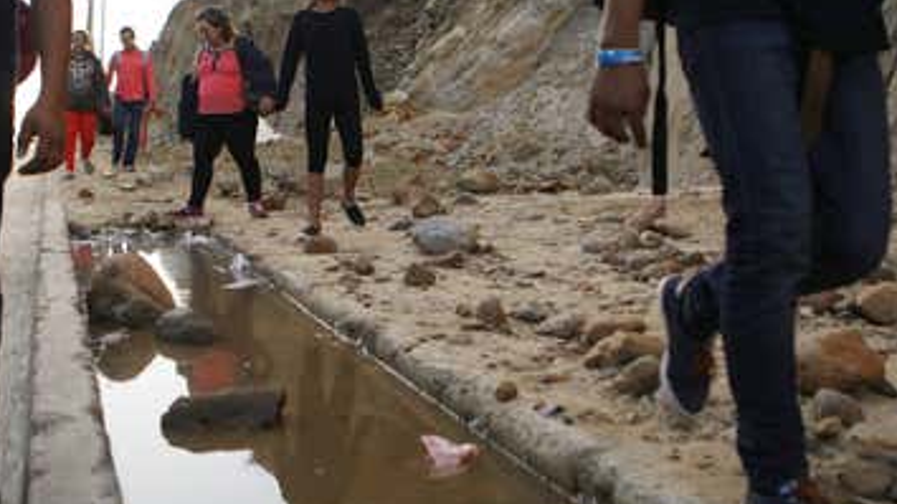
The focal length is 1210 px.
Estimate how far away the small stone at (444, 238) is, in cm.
687.9
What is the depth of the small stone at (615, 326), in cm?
418.4
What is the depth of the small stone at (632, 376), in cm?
346.9
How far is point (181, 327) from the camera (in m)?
5.117
